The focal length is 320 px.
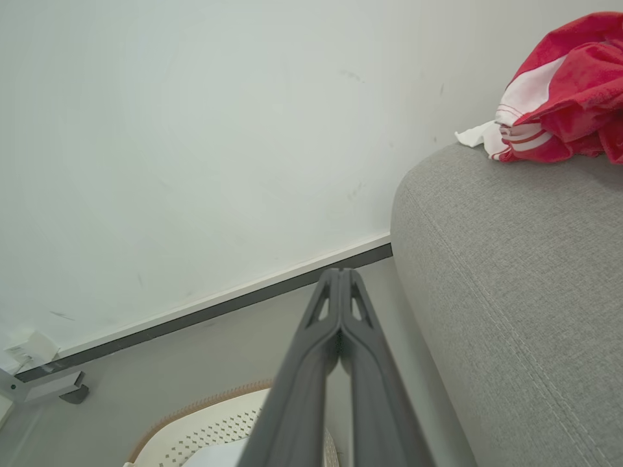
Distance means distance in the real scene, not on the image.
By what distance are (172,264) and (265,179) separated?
32.6cm

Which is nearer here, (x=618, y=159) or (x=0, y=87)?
(x=618, y=159)

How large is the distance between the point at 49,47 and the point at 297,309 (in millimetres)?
677

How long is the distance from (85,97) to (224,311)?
558 millimetres

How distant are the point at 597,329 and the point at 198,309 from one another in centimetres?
85.5

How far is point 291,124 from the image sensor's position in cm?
63.7

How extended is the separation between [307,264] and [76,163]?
519mm

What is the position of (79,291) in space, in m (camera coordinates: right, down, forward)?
(-0.587, 0.148, 0.837)

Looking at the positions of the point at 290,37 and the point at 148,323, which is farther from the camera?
the point at 148,323

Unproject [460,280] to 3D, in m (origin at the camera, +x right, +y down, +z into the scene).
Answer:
(0.130, 0.041, 0.263)

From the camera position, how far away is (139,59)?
1.895 feet

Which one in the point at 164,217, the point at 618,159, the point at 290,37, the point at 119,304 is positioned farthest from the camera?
the point at 119,304

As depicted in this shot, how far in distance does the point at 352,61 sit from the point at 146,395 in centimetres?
85.6

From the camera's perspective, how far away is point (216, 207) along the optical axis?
72.5cm

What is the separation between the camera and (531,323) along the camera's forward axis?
19.4 cm

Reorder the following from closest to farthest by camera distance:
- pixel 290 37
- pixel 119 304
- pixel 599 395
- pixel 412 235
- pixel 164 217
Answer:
pixel 599 395, pixel 412 235, pixel 290 37, pixel 164 217, pixel 119 304

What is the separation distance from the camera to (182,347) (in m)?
0.851

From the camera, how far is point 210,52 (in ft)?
1.882

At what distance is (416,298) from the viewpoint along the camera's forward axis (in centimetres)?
35.5

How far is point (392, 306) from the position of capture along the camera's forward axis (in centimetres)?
67.7

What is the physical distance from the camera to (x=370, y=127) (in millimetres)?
641

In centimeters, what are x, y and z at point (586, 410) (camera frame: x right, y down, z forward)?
(15.0, 9.7, 14.6)

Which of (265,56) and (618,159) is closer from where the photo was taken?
(618,159)
